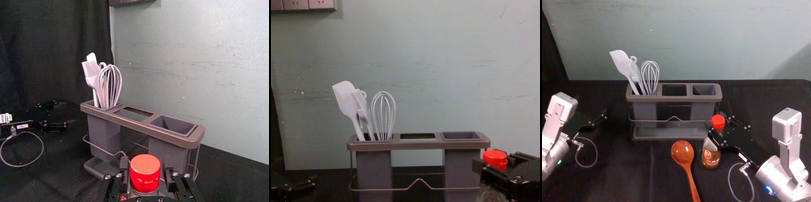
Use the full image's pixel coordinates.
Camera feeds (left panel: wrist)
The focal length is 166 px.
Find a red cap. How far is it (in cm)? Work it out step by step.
Location: (145, 170)
Edge pixels: (145, 154), (145, 192)
Apparent size = 192 - 154 = 38 px
Actual size ~ 3.4 cm
Depth = focal length * actual size / apparent size = 166 * 3.4 / 38 = 14.9 cm
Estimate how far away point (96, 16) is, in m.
0.833
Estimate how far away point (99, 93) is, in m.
0.325
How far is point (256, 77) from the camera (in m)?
0.610
